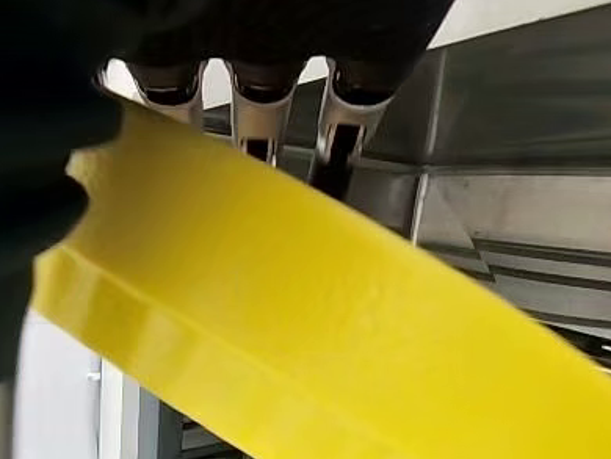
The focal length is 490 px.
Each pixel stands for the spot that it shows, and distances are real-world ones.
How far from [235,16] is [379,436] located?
83mm

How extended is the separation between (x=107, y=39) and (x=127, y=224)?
0.04 metres

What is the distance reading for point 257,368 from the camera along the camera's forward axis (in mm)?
101

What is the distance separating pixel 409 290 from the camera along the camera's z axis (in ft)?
0.32

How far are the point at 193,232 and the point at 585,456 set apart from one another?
0.08m

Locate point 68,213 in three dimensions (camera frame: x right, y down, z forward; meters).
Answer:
(-0.031, -0.002, 0.061)

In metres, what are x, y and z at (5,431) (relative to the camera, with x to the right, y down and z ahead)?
(-0.045, 0.031, 0.067)

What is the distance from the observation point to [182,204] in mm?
93

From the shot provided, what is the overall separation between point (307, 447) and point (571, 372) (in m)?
0.06

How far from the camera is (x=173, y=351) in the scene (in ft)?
0.36

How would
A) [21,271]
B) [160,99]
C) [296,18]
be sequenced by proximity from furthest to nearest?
1. [160,99]
2. [296,18]
3. [21,271]

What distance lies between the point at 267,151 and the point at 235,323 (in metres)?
0.07

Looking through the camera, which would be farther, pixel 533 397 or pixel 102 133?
pixel 533 397

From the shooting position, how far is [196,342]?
10.2cm

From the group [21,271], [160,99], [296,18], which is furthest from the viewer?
[160,99]

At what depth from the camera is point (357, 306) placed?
96 mm

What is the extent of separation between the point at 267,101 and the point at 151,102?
0.03 meters

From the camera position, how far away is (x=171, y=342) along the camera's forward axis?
107mm

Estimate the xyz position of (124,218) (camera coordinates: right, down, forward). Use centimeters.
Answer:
(-3.5, -0.2, 9.3)

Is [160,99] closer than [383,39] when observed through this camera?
No

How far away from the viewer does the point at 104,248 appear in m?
0.10

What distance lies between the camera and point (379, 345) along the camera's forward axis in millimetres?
97

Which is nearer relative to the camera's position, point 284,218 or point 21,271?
point 21,271
